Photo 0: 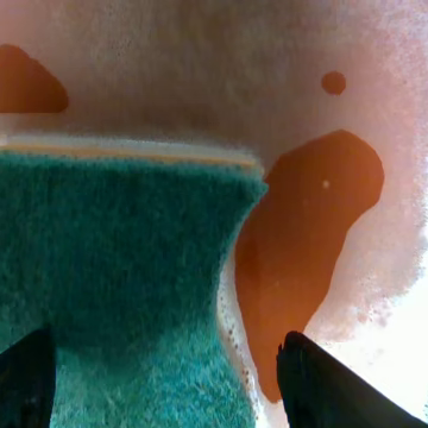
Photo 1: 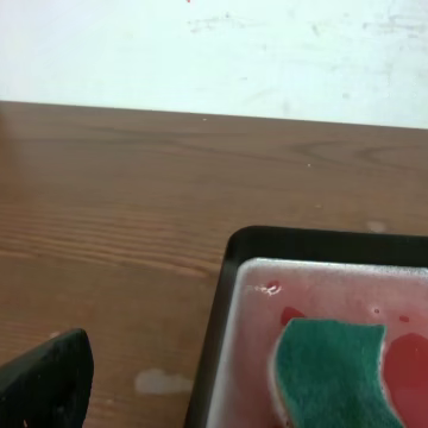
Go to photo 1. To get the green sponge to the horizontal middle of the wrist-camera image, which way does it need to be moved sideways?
Left.
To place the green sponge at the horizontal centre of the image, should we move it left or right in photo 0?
Right.
